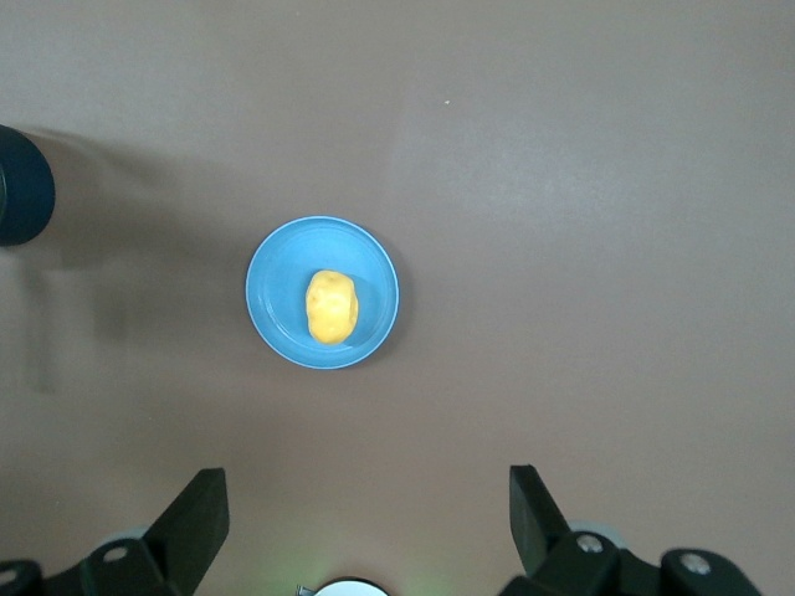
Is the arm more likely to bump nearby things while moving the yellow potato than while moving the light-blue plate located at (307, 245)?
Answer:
no
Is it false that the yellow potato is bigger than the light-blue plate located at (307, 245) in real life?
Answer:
yes
